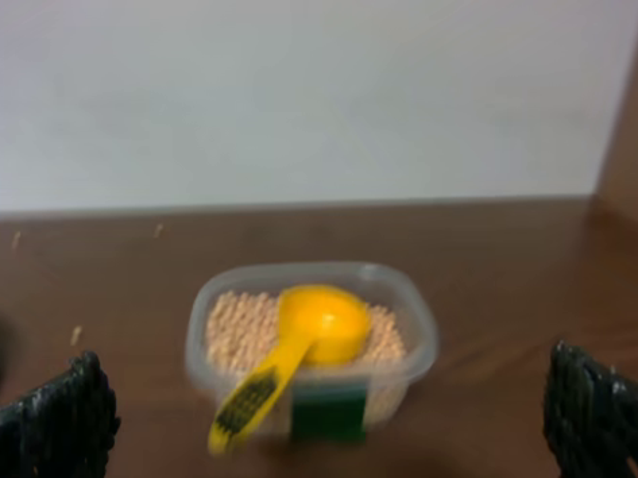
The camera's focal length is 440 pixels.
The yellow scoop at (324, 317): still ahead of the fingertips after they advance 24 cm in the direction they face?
no
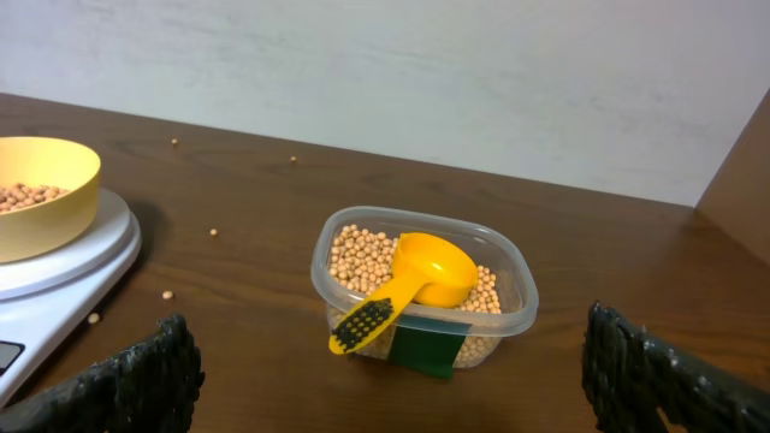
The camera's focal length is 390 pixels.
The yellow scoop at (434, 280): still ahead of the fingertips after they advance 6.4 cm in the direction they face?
yes
